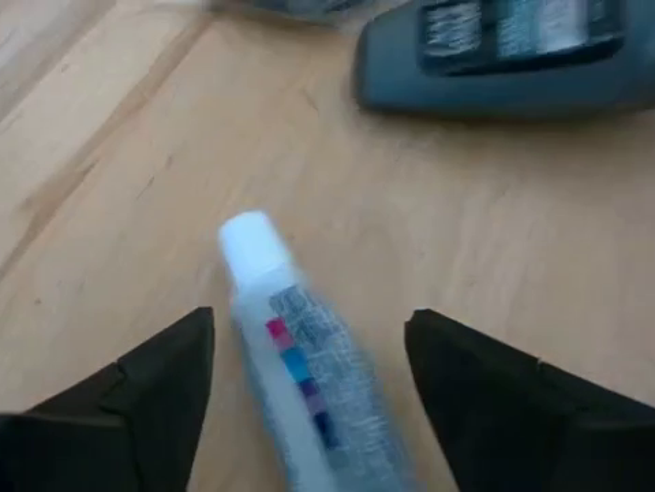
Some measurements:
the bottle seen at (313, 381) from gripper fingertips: 1.3 cm.
